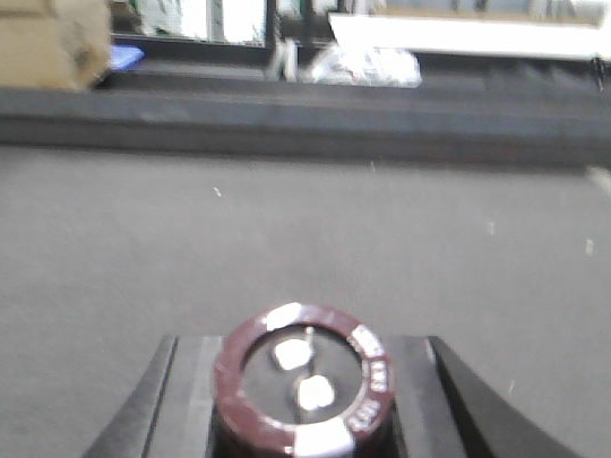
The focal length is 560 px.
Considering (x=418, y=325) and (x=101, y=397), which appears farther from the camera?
(x=418, y=325)

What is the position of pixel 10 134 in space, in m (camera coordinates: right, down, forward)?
(-0.380, -0.123, 0.719)

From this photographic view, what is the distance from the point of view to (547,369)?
413 millimetres

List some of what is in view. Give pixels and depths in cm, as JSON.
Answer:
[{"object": "cylindrical capacitor", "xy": [303, 402], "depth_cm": 9.6}]

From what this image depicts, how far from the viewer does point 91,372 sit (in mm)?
382

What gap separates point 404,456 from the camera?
86 mm

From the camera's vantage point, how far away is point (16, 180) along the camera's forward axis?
2.092ft

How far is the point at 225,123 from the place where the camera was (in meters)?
0.71

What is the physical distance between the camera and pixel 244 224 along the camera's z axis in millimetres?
579

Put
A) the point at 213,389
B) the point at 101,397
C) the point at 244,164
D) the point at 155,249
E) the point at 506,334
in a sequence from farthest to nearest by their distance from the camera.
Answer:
the point at 244,164
the point at 155,249
the point at 506,334
the point at 101,397
the point at 213,389

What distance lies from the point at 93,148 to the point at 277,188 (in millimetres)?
262

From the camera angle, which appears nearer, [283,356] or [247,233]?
[283,356]

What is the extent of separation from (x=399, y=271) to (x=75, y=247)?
30.4 centimetres

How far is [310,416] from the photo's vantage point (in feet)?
0.31

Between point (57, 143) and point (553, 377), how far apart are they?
0.64 meters

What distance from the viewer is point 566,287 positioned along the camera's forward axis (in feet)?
1.67

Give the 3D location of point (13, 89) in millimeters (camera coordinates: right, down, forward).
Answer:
(-358, -171, 683)

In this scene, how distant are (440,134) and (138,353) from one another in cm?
49.0
